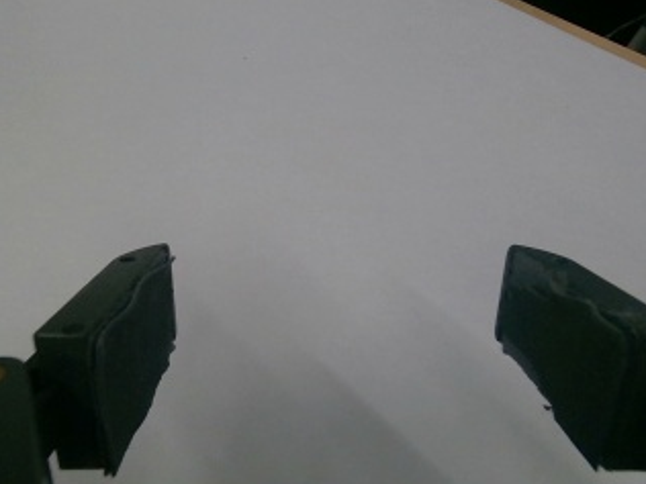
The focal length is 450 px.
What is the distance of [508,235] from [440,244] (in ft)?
0.107

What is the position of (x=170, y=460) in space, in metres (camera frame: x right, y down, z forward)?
(-0.038, 0.054, 0.108)

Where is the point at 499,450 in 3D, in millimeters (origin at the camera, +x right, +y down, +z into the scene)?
(49, 59, 127)

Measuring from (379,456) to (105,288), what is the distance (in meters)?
0.086

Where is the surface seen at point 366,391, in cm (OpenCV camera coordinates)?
(1.3, 4.3, 13.0)

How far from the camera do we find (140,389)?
0.232 ft

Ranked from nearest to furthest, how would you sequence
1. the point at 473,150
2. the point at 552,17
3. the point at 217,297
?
the point at 217,297
the point at 473,150
the point at 552,17

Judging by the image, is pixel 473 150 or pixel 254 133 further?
pixel 473 150

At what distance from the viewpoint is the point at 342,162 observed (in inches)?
7.78

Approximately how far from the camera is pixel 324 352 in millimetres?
136

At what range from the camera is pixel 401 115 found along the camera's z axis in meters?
0.232

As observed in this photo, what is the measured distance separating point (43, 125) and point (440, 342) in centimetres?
17.6

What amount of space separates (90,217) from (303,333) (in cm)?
8.5

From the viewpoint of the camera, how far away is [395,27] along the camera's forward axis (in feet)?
1.000

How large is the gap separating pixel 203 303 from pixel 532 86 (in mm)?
250

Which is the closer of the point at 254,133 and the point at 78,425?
the point at 78,425

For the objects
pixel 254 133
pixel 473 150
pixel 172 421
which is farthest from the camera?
pixel 473 150

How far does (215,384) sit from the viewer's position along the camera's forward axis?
12.2 cm

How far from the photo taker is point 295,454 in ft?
0.377

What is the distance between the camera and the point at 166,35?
0.242m

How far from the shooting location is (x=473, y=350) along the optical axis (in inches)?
5.80

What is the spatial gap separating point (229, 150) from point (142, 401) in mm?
134

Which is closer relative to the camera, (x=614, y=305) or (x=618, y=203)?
(x=614, y=305)
